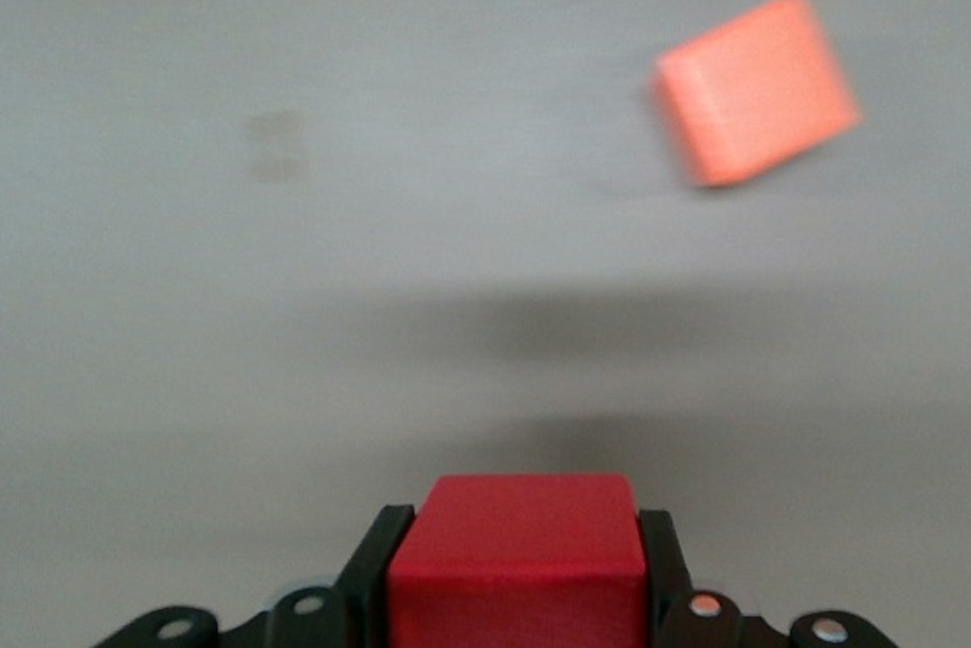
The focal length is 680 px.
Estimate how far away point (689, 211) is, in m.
0.29
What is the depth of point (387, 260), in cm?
28.8
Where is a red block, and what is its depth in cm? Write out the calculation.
Pixel: (517, 578)
Edge pixels: (388, 587), (645, 587)
Size in pixels = 645 − 388 = 257 px
Real size ≈ 4.6 cm
Distance from the camera = focal length × real size ÷ size in pixels = 680 × 4.6 ÷ 257 = 12.2 cm
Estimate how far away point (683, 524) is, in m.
0.30
